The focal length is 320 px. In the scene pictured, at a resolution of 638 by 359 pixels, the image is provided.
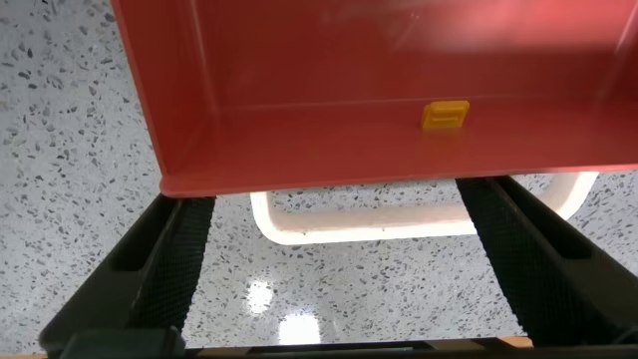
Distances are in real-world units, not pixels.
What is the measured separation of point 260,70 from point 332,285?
5.54 inches

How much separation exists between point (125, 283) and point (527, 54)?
175 mm

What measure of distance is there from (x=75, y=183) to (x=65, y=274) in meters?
0.07

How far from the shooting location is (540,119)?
12.7cm

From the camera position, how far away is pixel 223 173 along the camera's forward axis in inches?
3.81

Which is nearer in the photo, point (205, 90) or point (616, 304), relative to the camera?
point (616, 304)

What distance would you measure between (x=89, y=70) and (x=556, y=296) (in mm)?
179

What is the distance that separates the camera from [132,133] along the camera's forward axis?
151mm

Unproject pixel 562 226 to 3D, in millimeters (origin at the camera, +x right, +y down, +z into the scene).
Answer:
(63, 12, 80)

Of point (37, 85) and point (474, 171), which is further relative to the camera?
point (37, 85)

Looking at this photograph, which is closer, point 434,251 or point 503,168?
point 503,168

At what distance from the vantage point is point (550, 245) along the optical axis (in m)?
0.08

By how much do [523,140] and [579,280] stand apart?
0.187ft

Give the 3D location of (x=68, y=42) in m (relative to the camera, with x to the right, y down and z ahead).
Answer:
(-0.101, -0.056, 0.131)

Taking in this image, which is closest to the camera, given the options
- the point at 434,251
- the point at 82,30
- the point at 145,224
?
the point at 145,224

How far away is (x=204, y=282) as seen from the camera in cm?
20.1

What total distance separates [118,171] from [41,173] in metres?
0.04

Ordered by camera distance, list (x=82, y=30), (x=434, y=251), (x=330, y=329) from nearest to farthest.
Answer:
1. (x=82, y=30)
2. (x=434, y=251)
3. (x=330, y=329)

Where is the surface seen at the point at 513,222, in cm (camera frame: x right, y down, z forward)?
(5.4, 1.2, 8.5)

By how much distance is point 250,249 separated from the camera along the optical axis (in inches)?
7.51

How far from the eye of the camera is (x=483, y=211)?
0.10m

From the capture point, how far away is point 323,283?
0.21m

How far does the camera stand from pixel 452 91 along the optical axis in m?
0.15
